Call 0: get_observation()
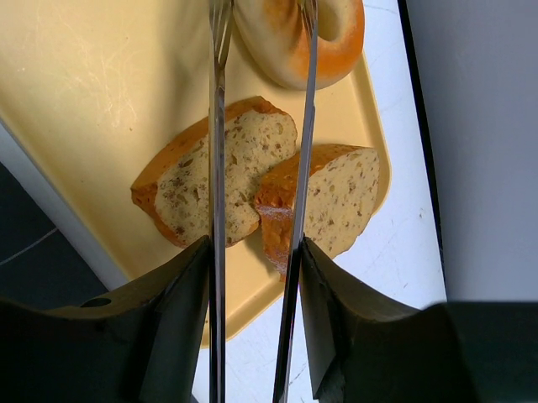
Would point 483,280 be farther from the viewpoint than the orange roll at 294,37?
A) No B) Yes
B) Yes
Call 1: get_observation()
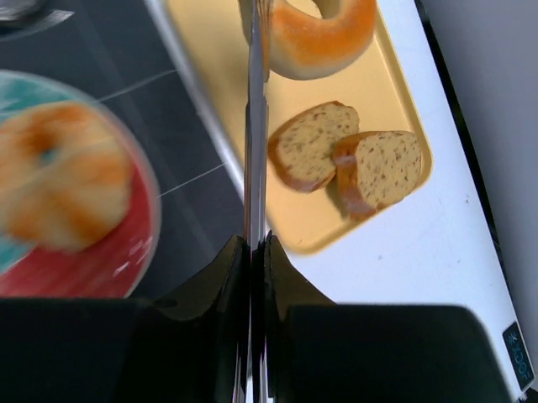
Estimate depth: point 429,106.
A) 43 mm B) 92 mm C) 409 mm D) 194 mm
C) 409 mm
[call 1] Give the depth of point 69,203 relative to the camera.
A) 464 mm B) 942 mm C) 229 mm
C) 229 mm
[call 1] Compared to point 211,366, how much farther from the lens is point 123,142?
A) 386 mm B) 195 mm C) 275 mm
B) 195 mm
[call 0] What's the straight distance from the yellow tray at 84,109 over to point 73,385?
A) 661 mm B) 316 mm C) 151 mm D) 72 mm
C) 151 mm
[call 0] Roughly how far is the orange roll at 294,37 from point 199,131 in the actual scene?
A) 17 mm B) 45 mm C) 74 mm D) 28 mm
C) 74 mm
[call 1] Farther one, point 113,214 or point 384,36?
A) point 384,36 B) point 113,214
A) point 384,36
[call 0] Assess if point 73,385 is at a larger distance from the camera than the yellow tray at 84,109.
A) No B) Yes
A) No
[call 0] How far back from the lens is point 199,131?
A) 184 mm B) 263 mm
A) 184 mm
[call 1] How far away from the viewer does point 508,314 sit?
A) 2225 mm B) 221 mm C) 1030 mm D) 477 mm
D) 477 mm
